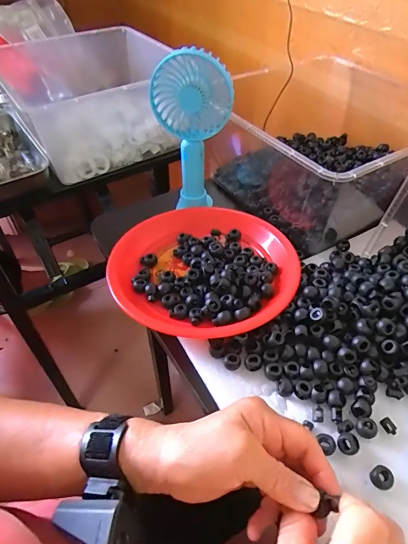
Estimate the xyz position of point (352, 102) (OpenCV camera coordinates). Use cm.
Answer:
(27.4, -31.3, 67.2)

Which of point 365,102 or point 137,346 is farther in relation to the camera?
point 137,346

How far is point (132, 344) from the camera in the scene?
1.212m

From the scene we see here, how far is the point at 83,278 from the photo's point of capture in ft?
2.516

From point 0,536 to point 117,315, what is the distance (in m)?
1.050

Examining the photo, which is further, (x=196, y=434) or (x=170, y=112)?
(x=170, y=112)

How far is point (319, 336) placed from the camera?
0.380 metres

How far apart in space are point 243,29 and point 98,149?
0.655 m

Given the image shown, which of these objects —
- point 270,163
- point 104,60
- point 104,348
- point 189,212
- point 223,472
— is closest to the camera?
point 223,472

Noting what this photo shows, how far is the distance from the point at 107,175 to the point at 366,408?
53.0 centimetres

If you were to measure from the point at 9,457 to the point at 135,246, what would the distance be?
0.905 feet

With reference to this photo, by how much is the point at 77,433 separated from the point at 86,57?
0.740 m

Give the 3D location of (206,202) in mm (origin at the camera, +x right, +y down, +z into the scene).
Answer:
(4, -107, 564)

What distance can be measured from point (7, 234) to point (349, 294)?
4.570ft

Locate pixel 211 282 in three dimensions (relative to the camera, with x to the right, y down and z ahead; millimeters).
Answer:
(9, 12, 413)

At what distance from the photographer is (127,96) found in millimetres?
637

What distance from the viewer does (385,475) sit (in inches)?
11.69

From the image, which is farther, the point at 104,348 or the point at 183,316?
the point at 104,348

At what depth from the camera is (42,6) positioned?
748 millimetres

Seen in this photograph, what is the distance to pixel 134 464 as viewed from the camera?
0.895 feet

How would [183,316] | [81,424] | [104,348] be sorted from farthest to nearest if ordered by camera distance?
[104,348], [183,316], [81,424]

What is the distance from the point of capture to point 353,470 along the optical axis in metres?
0.310

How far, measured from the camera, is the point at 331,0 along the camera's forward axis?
614mm
